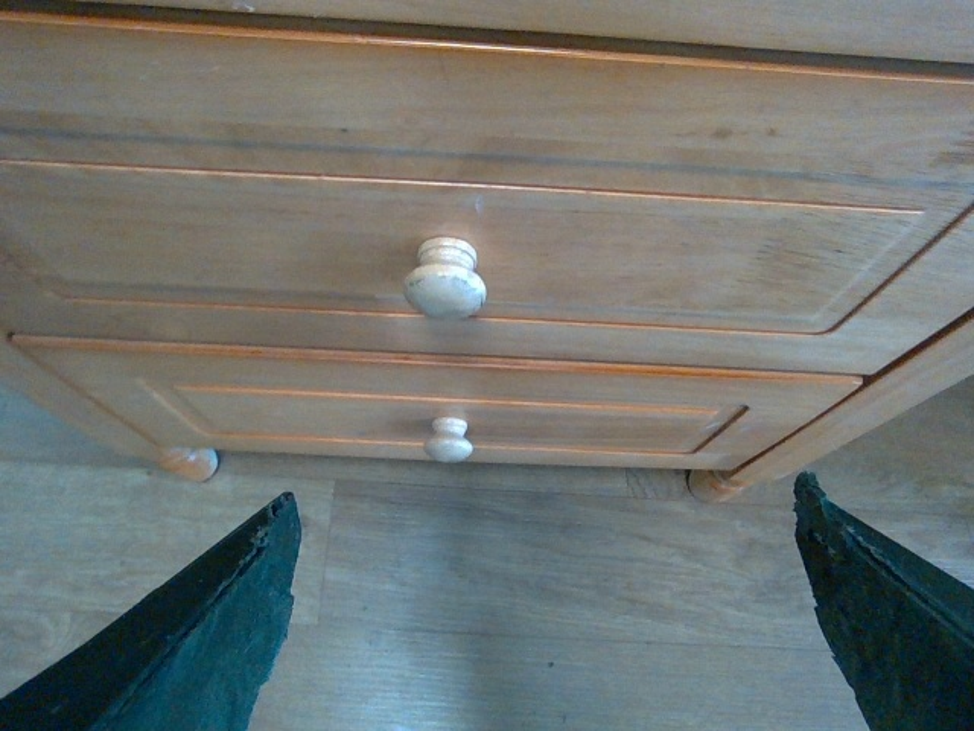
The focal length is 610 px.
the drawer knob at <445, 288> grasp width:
21 mm
